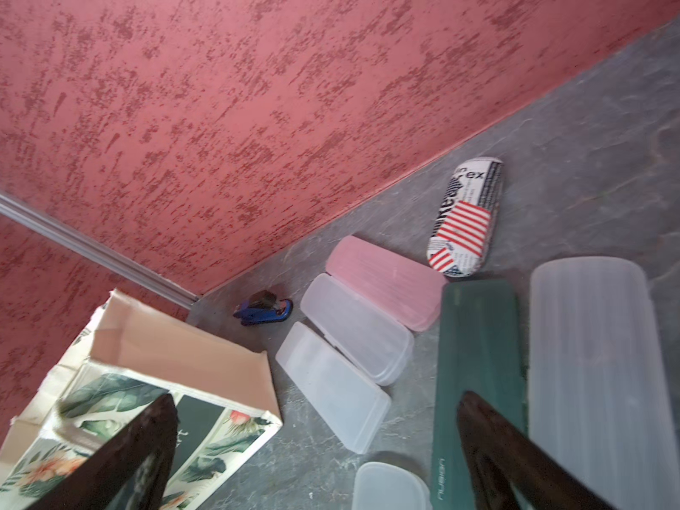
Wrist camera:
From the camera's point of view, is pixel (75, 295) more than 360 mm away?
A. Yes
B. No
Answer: A
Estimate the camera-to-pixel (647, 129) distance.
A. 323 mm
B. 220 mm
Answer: A
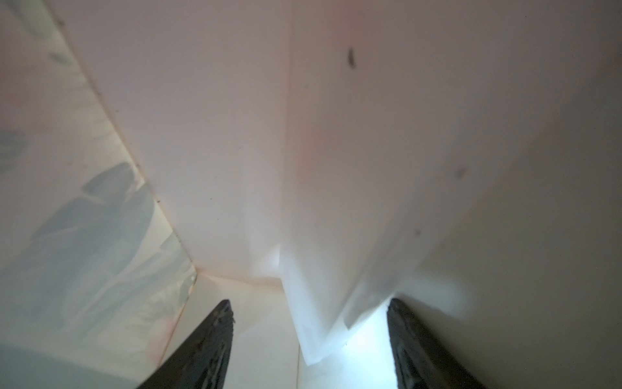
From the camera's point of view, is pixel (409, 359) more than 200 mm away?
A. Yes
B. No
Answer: B
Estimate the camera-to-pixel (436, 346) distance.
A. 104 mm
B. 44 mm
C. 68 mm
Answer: C
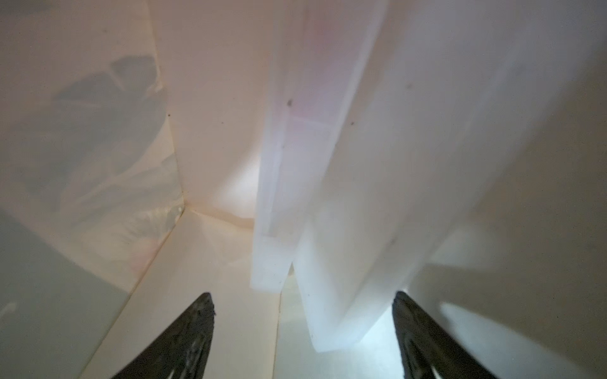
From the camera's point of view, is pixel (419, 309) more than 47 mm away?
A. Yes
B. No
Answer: A
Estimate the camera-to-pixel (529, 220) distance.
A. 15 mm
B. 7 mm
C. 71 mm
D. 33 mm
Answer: C
